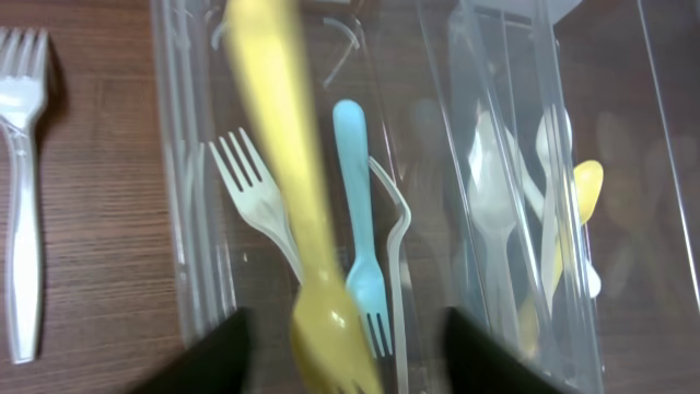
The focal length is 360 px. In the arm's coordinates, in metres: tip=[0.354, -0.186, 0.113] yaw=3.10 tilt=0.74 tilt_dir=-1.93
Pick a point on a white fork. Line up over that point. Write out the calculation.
White fork: at (23, 44)
Where the gripper would land: (291, 301)
Error right in the image ~ -0.156 m
Error up in the image ~ 0.138 m
Image right, in the arm's axes = (cos(yaw), sin(yaw)) = (cos(3.10), sin(3.10)) = (-0.999, 0.042)
Image up, in the arm's axes = (-sin(yaw), cos(yaw)) = (-0.042, -0.999)
Move = error right * image right + error up * image up = -0.156 * (-0.999, 0.042) + 0.138 * (-0.042, -0.999) = (0.150, -0.144) m
Target = tip + move = (0.354, -0.186) + (0.150, -0.144) = (0.504, -0.330) m
Length of the move = sqrt(0.150**2 + (-0.144)**2) = 0.208 m
Lined up already (within 0.02 m)? 0.208 >= 0.02, so no
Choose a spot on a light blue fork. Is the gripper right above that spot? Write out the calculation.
Light blue fork: at (363, 282)
Where the gripper would land: (291, 301)
Error right in the image ~ 0.041 m
Error up in the image ~ 0.011 m
Image right, in the arm's axes = (cos(yaw), sin(yaw)) = (cos(3.10), sin(3.10)) = (-0.999, 0.042)
Image up, in the arm's axes = (-sin(yaw), cos(yaw)) = (-0.042, -0.999)
Move = error right * image right + error up * image up = 0.041 * (-0.999, 0.042) + 0.011 * (-0.042, -0.999) = (-0.041, -0.009) m
Target = tip + move = (0.354, -0.186) + (-0.041, -0.009) = (0.313, -0.195) m
Length of the move = sqrt((-0.041)**2 + (-0.009)**2) = 0.042 m
Lined up (within 0.02 m)? 0.042 >= 0.02, so no
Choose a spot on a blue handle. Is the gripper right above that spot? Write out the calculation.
Blue handle: at (348, 115)
Where the gripper would land: (291, 301)
Error right in the image ~ 0.029 m
Error up in the image ~ 0.115 m
Image right, in the arm's axes = (cos(yaw), sin(yaw)) = (cos(3.10), sin(3.10)) = (-0.999, 0.042)
Image up, in the arm's axes = (-sin(yaw), cos(yaw)) = (-0.042, -0.999)
Move = error right * image right + error up * image up = 0.029 * (-0.999, 0.042) + 0.115 * (-0.042, -0.999) = (-0.034, -0.114) m
Target = tip + move = (0.354, -0.186) + (-0.034, -0.114) = (0.320, -0.300) m
Length of the move = sqrt((-0.034)**2 + (-0.114)**2) = 0.119 m
Lined up (within 0.02 m)? 0.119 >= 0.02, so no
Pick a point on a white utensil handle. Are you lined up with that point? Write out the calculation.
White utensil handle: at (23, 275)
Where the gripper would land: (291, 301)
Error right in the image ~ -0.134 m
Error up in the image ~ 0.012 m
Image right, in the arm's axes = (cos(yaw), sin(yaw)) = (cos(3.10), sin(3.10)) = (-0.999, 0.042)
Image up, in the arm's axes = (-sin(yaw), cos(yaw)) = (-0.042, -0.999)
Move = error right * image right + error up * image up = -0.134 * (-0.999, 0.042) + 0.012 * (-0.042, -0.999) = (0.133, -0.018) m
Target = tip + move = (0.354, -0.186) + (0.133, -0.018) = (0.487, -0.204) m
Length of the move = sqrt(0.133**2 + (-0.018)**2) = 0.134 m
Lined up (within 0.02 m)? 0.134 >= 0.02, so no
